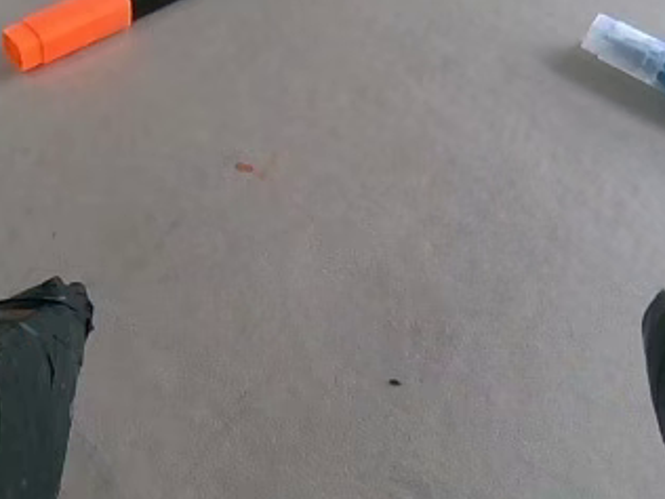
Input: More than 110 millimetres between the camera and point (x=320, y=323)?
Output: yes
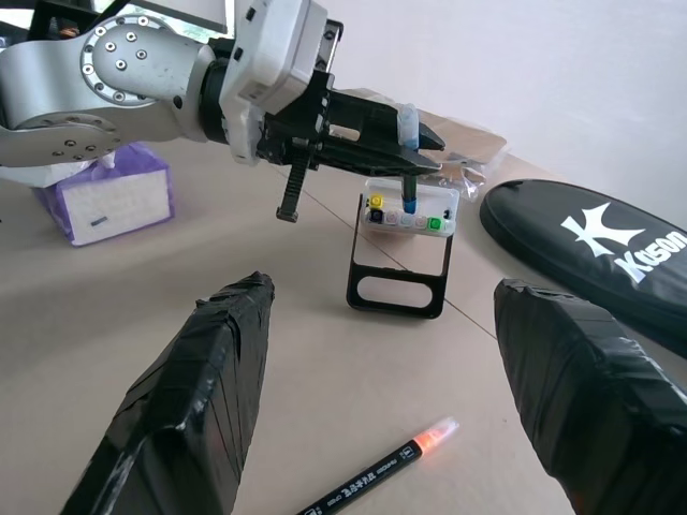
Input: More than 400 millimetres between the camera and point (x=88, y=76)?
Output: no
